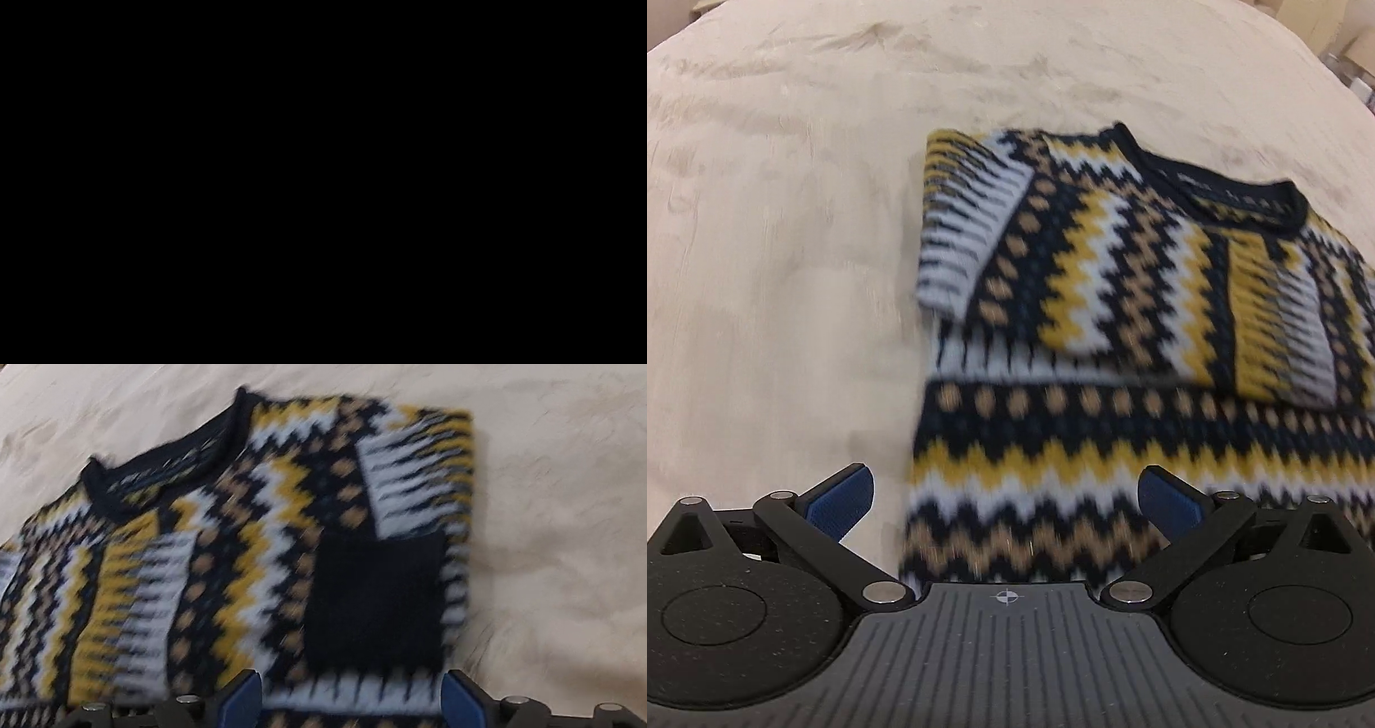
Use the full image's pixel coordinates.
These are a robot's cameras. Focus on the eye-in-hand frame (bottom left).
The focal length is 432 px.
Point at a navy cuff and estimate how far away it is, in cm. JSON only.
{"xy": [376, 600], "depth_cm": 19.5}
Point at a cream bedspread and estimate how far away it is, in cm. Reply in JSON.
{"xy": [577, 433], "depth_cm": 20.4}
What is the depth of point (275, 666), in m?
0.20
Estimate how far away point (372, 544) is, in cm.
21.0
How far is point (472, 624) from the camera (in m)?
0.19
